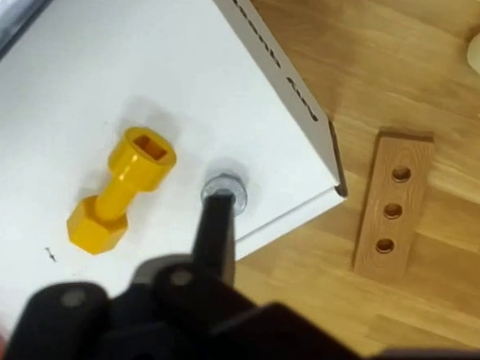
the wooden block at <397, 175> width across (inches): 1.6
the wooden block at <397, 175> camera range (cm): 44.4
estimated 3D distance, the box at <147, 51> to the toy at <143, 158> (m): 0.053
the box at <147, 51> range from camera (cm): 29.8
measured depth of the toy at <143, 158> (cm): 29.0
